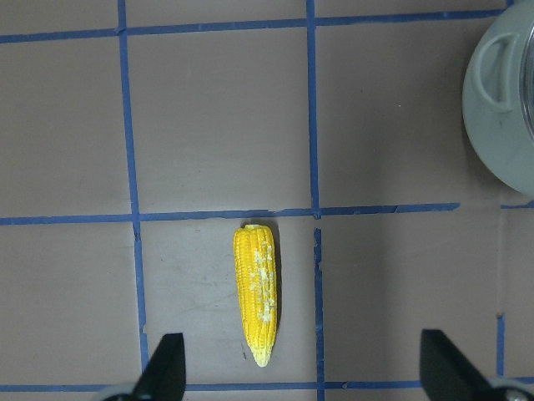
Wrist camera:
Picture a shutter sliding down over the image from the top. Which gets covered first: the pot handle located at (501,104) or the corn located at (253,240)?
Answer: The pot handle
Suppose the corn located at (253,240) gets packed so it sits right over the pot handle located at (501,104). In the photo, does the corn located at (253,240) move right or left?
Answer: Right
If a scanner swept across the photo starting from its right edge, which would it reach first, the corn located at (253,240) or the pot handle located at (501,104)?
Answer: The pot handle
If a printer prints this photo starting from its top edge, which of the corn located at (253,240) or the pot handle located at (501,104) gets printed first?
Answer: The pot handle
